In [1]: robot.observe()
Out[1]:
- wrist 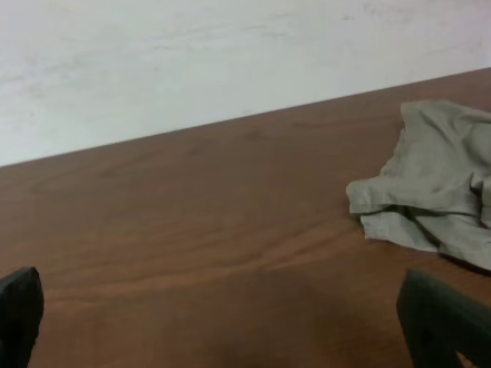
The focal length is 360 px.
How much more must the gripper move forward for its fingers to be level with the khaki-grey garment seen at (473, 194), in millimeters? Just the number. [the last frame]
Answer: 169
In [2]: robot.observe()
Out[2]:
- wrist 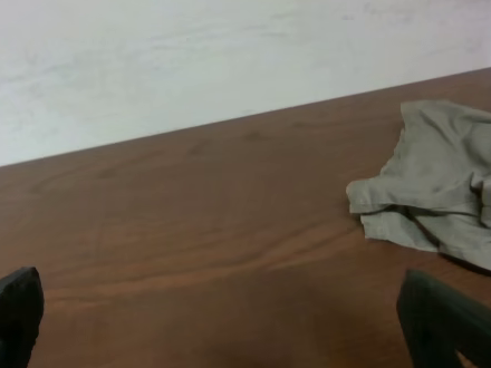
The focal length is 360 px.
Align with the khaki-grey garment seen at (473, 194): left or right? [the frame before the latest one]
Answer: right
